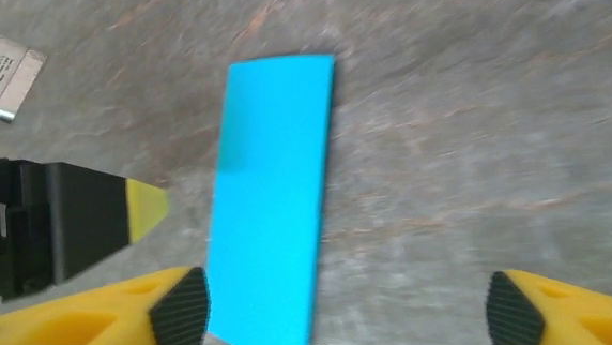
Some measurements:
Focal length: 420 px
Which way is the blue paper @ (264, 234), left or right of the gripper jaws?
1. left
2. right

1.

Along the gripper's forward direction, how far do the fingertips have left to the blue paper @ (264, 234)?
1. 3 cm
2. 7 cm
3. 2 cm
4. 15 cm

4.

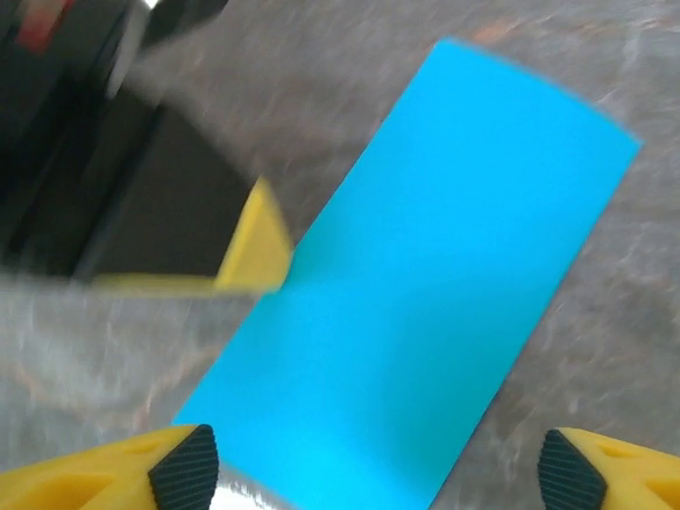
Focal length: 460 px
Along the gripper's forward direction, how far do the fingertips have left to the blue paper @ (355, 383)?
1. 7 cm
2. 3 cm
3. 16 cm

1.

